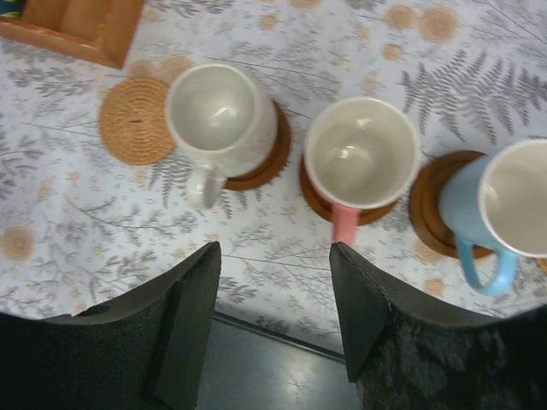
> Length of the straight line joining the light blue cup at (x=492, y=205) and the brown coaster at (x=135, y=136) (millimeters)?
Somewhere around 379 mm.
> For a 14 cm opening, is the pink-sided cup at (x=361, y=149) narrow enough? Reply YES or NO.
YES.
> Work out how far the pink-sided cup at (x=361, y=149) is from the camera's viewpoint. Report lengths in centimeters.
Looks like 33.8 cm.
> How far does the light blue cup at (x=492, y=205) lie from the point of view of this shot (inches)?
Maybe 12.8 in.
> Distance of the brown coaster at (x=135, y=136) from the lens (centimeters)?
The brown coaster at (x=135, y=136) sits about 36.8 cm away.
